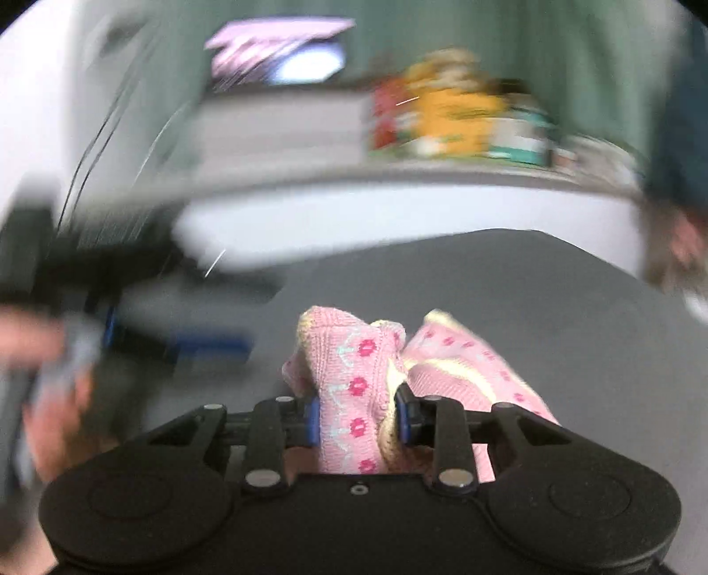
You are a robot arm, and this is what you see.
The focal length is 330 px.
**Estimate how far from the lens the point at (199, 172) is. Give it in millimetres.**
514 mm.

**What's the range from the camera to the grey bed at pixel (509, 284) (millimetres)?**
459 mm.

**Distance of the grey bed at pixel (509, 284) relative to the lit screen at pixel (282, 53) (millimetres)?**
693 mm.

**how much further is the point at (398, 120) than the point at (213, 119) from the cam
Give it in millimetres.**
469 mm.

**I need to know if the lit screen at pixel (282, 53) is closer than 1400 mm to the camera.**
Yes.

